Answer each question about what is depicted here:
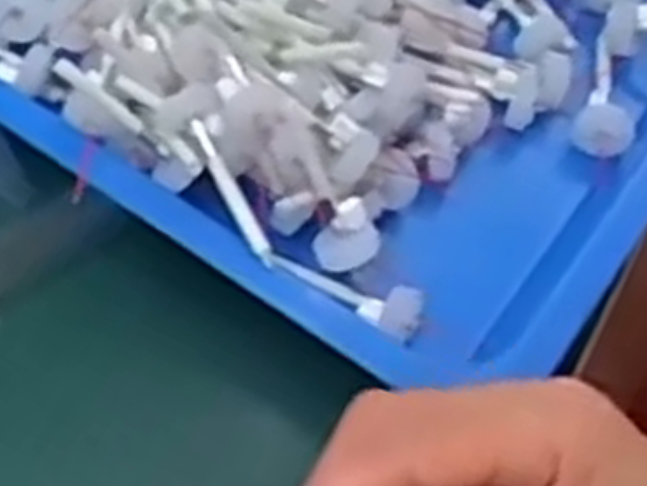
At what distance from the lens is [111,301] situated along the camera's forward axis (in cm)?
43.0

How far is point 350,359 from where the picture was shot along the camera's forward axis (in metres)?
0.422

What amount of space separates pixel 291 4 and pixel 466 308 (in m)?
0.121

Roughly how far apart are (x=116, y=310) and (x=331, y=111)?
99 mm

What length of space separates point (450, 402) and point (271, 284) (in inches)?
3.33

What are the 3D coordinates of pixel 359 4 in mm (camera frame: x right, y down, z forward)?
(13, -83, 470)

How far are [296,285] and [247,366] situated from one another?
0.101 feet

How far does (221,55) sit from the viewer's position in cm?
43.7

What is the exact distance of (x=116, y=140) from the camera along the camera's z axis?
452 millimetres

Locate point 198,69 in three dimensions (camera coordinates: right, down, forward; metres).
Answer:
(-0.041, -0.057, 0.443)

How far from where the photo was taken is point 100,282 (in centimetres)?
43.2

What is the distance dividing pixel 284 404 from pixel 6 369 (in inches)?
3.45

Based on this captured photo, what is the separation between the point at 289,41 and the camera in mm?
458

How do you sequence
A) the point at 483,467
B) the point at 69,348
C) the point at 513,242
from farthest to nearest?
the point at 513,242
the point at 69,348
the point at 483,467

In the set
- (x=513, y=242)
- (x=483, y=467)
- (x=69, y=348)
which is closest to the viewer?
(x=483, y=467)

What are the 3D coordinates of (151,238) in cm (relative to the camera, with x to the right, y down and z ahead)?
(-5.5, -0.1, 43.5)

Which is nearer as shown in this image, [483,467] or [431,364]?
[483,467]

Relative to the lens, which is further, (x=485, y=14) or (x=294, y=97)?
(x=485, y=14)

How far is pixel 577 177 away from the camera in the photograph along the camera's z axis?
0.505m

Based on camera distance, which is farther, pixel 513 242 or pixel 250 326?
pixel 513 242

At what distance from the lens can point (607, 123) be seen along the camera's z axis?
0.501m

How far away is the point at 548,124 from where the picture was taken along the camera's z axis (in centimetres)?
50.5
